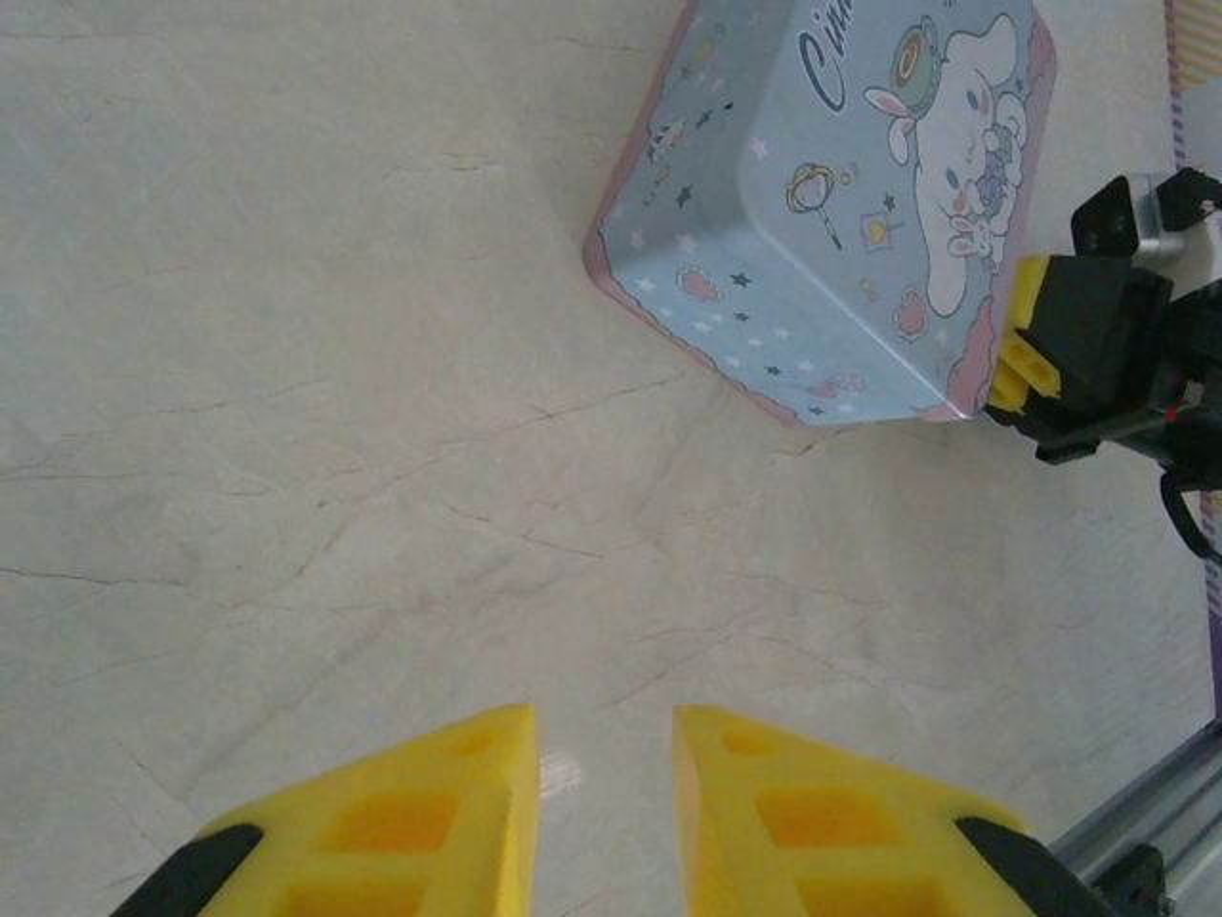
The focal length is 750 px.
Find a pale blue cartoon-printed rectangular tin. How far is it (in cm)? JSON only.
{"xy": [812, 214], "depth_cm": 20.7}
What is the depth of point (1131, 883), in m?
0.456
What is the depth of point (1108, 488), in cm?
47.9
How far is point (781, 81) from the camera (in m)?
0.202
